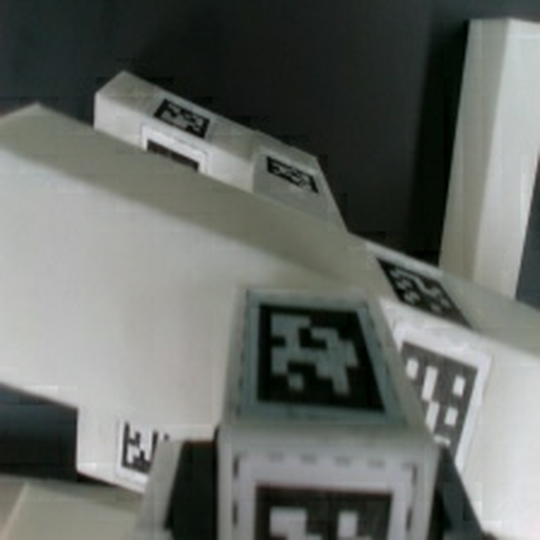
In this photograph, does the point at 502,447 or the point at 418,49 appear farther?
the point at 418,49

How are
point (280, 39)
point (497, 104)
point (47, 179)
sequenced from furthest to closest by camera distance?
1. point (280, 39)
2. point (497, 104)
3. point (47, 179)

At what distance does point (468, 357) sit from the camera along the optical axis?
0.10 metres

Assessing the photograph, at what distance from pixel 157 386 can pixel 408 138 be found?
0.14m

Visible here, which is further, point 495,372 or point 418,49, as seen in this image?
point 418,49

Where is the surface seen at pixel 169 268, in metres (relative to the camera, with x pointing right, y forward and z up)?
(-0.026, 0.094, 0.000)

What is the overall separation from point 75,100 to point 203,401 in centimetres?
12.2

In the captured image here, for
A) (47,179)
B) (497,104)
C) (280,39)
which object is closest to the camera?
(47,179)

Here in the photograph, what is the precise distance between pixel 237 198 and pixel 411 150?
10.8 centimetres

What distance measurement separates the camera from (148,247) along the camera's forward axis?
0.09 metres

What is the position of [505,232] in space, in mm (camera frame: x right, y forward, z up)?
(97, 160, 8)

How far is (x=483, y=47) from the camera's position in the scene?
157 millimetres

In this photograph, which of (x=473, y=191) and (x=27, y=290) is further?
(x=473, y=191)

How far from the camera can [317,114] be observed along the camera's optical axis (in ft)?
0.59

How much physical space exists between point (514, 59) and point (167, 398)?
0.482 feet

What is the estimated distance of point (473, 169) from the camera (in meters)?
0.16

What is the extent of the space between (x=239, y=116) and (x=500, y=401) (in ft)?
0.41

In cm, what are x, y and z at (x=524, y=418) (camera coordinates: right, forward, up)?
(6.8, 10.4, -2.3)

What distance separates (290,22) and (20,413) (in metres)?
0.18

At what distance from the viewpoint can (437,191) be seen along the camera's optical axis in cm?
18.8

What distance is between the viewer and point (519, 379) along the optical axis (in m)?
0.10

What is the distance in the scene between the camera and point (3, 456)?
0.677 ft

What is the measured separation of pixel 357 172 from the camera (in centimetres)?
18.5
